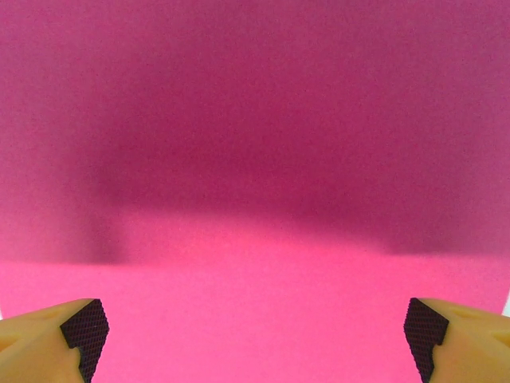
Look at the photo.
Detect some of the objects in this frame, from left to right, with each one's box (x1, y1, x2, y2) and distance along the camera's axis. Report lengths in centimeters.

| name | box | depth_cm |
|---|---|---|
| pink paper sheet | [0, 239, 510, 383] | 11.9 |
| pink paper sheet | [0, 0, 510, 262] | 9.7 |

